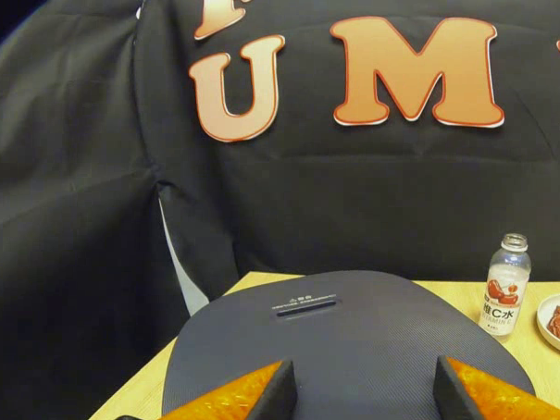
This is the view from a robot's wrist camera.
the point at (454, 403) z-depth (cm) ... 8
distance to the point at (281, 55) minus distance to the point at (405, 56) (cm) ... 14
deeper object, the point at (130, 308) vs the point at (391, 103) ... point at (130, 308)
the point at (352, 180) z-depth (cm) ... 65
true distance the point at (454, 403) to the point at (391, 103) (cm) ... 61
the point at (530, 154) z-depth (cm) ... 43
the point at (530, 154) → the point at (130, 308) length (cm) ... 117
